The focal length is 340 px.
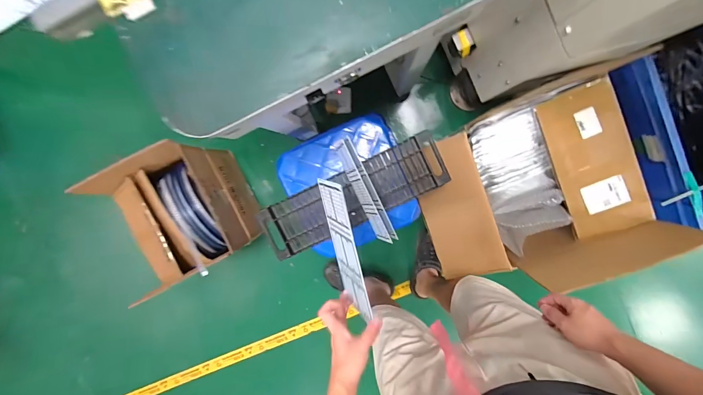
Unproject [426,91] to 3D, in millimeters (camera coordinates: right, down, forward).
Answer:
(337, -475, 1515)

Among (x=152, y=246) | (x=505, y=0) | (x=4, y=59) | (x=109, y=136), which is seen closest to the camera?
(x=505, y=0)

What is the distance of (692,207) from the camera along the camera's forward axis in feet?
2.922

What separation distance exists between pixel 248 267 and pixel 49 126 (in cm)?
117.6

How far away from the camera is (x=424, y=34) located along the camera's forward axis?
451 millimetres

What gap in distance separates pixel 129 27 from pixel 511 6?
0.645m

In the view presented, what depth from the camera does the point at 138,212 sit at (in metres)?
1.034

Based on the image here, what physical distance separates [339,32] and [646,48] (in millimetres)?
780

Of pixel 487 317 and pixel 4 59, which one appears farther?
pixel 4 59

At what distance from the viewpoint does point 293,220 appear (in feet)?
2.820

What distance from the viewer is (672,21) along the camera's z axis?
0.664 m

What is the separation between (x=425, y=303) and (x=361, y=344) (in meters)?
0.873

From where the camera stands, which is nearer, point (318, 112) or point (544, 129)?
point (544, 129)

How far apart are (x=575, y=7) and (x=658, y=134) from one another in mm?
652

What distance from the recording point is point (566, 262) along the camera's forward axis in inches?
43.18

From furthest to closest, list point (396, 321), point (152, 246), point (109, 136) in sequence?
1. point (109, 136)
2. point (152, 246)
3. point (396, 321)

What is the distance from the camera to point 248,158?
1292 millimetres

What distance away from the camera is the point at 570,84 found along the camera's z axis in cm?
87.0

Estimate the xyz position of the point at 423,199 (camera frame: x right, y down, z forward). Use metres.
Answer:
(0.209, 0.005, 0.987)

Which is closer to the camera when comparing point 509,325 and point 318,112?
point 509,325

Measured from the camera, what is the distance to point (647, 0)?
0.408 metres

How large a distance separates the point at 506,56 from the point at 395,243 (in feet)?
2.510

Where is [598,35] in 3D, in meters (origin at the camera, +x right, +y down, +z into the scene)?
(0.371, -0.242, 0.505)
